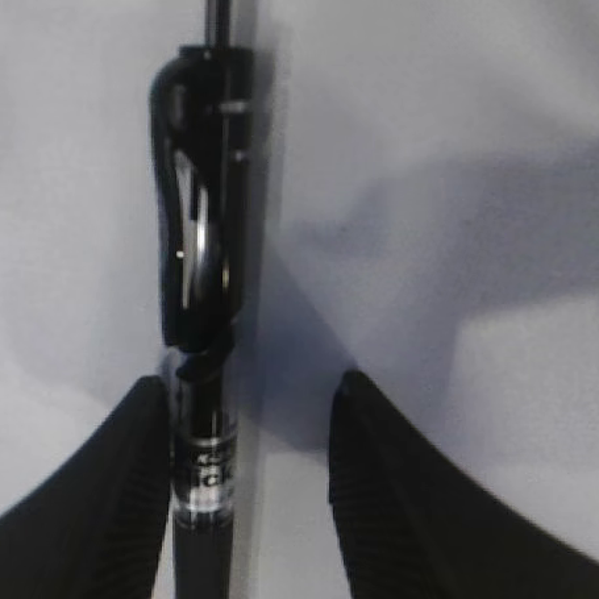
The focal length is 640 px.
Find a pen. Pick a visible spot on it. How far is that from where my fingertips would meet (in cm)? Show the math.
Where the fingertips would meet: at (247, 393), depth ≈ 12.1 cm
Pen: at (204, 298), depth ≈ 10.3 cm
Ahead = object depth - fingertip depth = 10.3 - 12.1 = -1.8 cm
Right of the fingertips ≈ -0.7 cm
Down from the fingertips ≈ -1.9 cm
Distance = √(ahead² + right² + down²) = √((-1.8)² + (-0.7)² + (-1.9)²) = 2.7 cm
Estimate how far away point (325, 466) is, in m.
0.126
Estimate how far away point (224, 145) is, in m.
0.100
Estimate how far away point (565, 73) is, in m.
0.100
